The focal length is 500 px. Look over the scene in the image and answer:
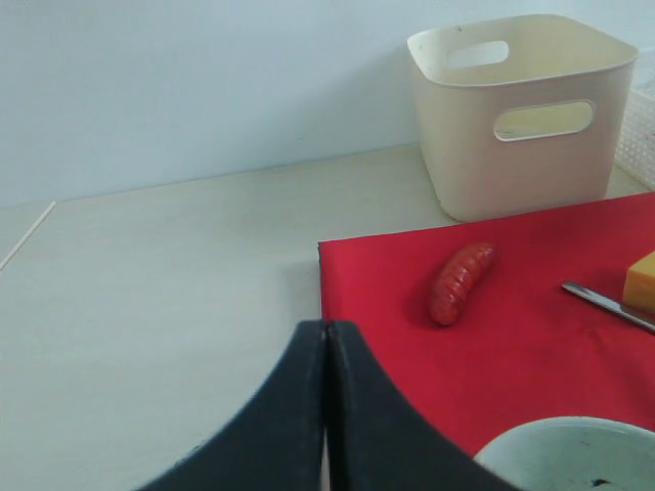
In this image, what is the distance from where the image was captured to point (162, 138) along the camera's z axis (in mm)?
709

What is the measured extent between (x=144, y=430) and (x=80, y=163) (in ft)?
1.557

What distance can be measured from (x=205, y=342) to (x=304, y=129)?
1.230 ft

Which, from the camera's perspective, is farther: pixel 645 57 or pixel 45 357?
pixel 645 57

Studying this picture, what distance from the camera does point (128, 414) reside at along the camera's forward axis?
0.383 meters

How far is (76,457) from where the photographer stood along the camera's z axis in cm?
35.7

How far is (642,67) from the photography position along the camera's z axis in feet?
2.249

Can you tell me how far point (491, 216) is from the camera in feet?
1.668

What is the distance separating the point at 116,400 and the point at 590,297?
37.7cm

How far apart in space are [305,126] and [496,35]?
0.941ft

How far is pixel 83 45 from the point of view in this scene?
2.100ft

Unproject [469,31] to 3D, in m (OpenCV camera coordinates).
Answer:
(0.192, -0.257, 0.680)

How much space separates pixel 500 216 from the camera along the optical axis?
19.99 inches

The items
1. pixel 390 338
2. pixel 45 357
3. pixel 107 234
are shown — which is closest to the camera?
pixel 390 338

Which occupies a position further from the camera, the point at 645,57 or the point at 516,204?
the point at 645,57

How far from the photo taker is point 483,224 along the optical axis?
0.495 meters

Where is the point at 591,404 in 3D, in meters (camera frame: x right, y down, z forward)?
(0.166, 0.114, 0.318)

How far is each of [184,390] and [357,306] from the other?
0.152 metres

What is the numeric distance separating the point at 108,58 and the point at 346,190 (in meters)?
0.348

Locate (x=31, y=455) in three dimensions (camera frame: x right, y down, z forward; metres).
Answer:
(-0.212, 0.168, 0.365)

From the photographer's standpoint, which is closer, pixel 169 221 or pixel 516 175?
pixel 516 175

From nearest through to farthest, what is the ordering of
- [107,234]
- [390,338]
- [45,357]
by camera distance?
[390,338] → [45,357] → [107,234]

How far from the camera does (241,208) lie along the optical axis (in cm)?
64.2
